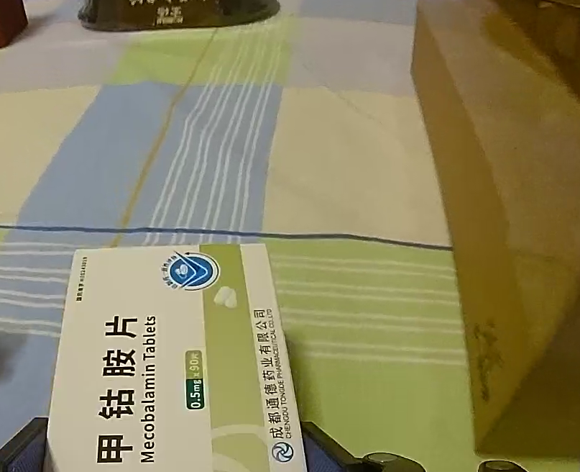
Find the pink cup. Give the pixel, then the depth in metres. not visible
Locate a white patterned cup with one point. not in this picture
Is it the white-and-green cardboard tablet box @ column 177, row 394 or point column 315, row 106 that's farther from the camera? point column 315, row 106
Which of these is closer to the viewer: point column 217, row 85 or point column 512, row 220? point column 512, row 220
